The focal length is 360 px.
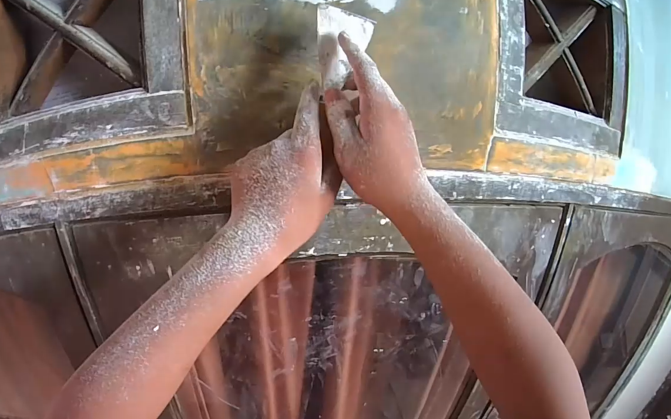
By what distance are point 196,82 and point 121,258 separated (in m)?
0.240

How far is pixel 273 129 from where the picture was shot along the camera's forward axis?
1.231 ft

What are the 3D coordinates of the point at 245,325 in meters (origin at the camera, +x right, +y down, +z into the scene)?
(-0.187, 0.245, 0.719)

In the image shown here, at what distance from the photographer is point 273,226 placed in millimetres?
286

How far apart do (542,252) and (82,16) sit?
0.728 m

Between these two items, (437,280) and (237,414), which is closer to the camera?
(437,280)

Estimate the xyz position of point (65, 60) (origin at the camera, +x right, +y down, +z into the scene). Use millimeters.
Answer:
(-330, -215, 344)

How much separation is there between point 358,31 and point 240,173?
176mm

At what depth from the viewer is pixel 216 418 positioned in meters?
0.799

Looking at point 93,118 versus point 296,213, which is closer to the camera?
point 296,213

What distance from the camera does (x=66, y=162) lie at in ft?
1.071

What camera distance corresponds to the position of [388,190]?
0.949 feet

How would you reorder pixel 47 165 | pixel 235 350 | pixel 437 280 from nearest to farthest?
pixel 437 280
pixel 47 165
pixel 235 350

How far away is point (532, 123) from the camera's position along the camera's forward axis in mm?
436

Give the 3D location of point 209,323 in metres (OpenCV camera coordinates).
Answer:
(-0.098, 0.088, 0.260)

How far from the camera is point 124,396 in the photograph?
20.6cm

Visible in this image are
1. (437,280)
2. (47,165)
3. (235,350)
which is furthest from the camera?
(235,350)

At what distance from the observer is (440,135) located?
16.33 inches

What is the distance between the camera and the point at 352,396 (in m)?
0.834

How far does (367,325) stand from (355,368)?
130 millimetres

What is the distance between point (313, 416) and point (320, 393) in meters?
0.104

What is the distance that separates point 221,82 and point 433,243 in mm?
256
